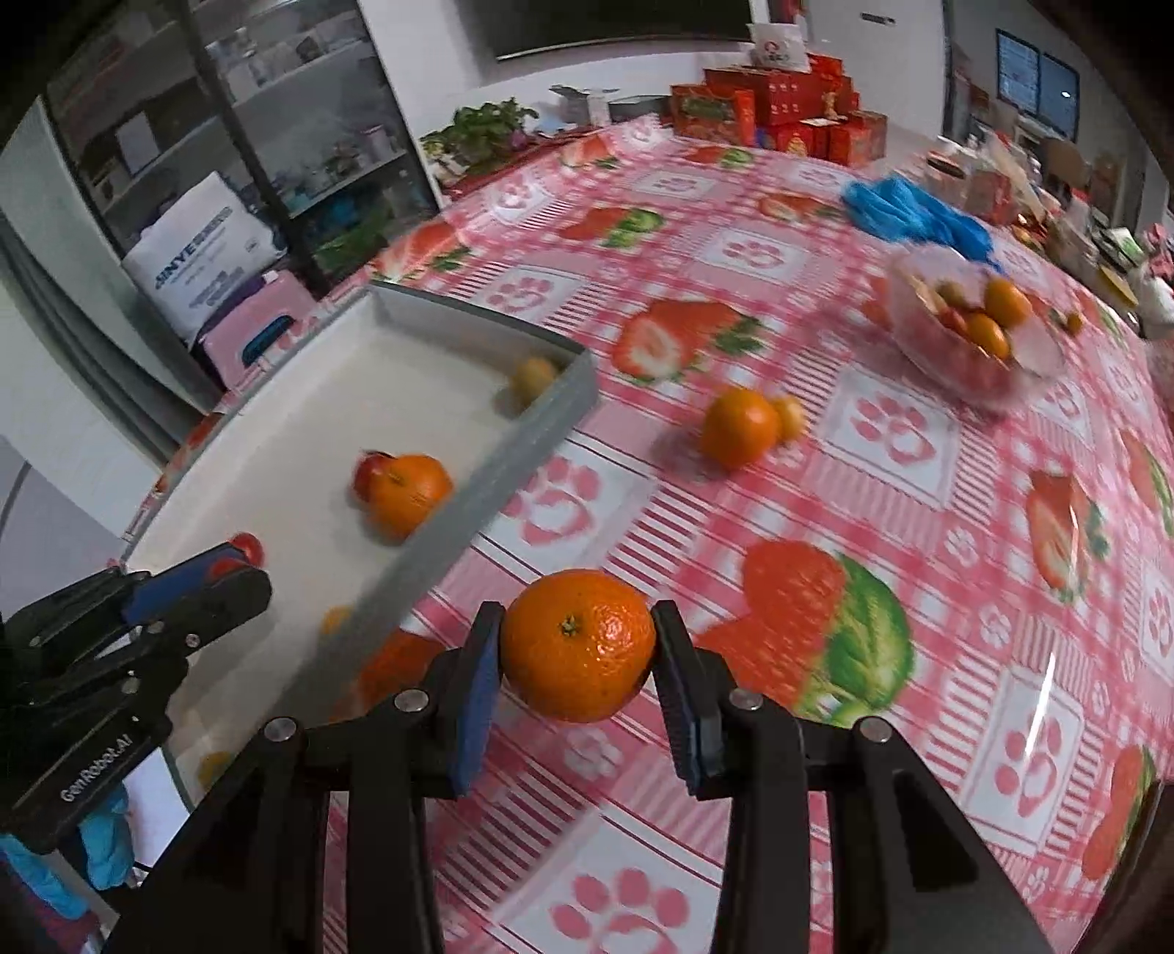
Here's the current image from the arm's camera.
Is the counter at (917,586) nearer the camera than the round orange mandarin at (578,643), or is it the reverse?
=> The round orange mandarin.
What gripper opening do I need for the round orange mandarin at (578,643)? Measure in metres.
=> 0.036 metres.
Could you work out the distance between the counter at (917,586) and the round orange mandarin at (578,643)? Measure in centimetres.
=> 14.6 centimetres.
